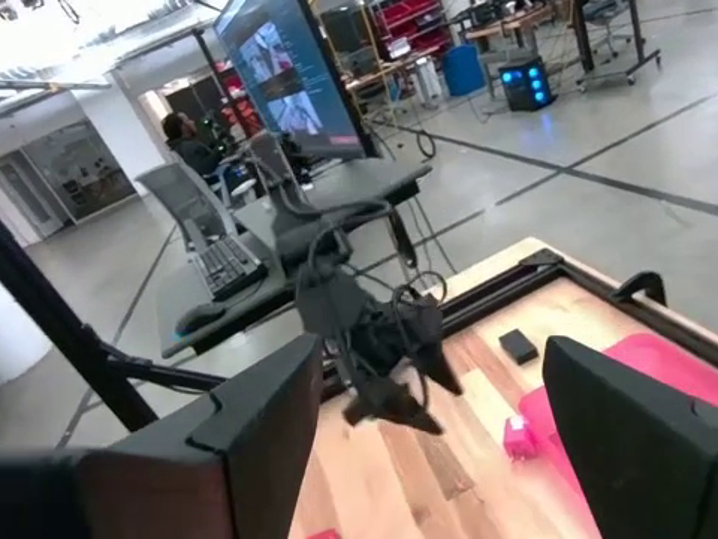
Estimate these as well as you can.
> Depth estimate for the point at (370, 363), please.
approximately 0.522 m
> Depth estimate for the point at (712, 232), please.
approximately 2.247 m
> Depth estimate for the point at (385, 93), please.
approximately 5.924 m
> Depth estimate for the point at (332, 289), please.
approximately 0.487 m
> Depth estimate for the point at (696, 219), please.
approximately 2.390 m
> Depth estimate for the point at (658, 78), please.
approximately 4.427 m
